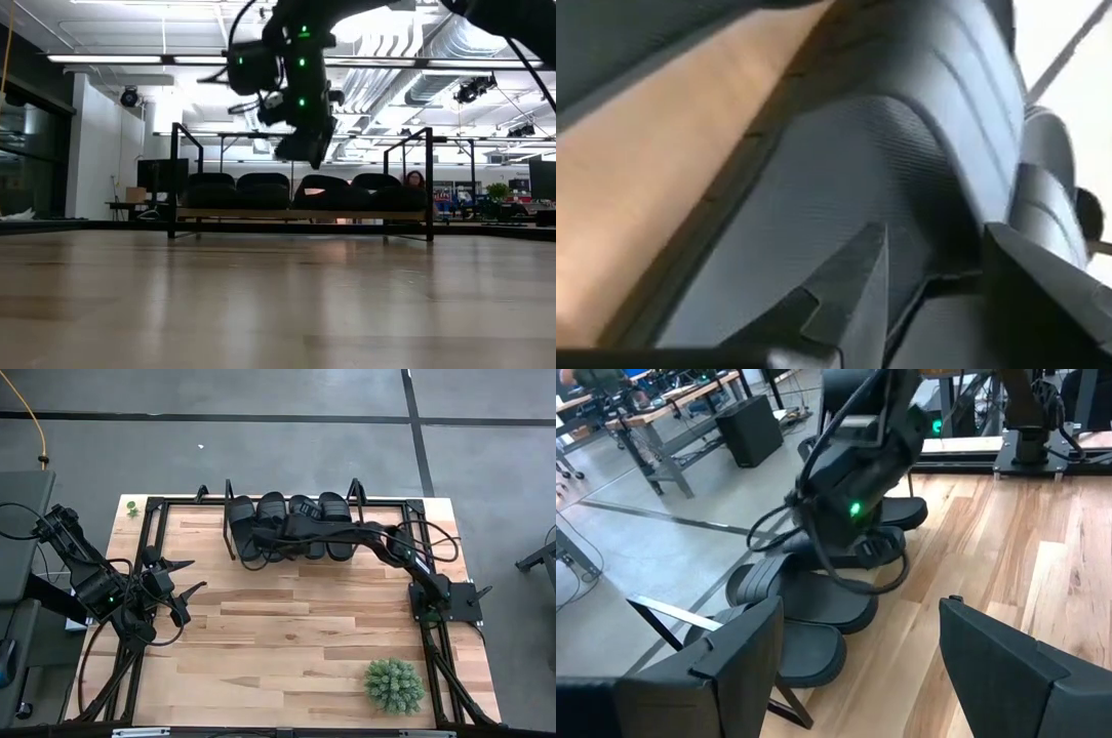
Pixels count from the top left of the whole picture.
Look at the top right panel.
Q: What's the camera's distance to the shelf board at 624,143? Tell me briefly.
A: 13.9 centimeters.
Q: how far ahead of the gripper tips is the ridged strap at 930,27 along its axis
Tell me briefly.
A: Approx. 7.2 centimeters.
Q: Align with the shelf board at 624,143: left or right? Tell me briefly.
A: Confirmed: left.
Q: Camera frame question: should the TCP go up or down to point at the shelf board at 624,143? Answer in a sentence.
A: The gripper should go up.
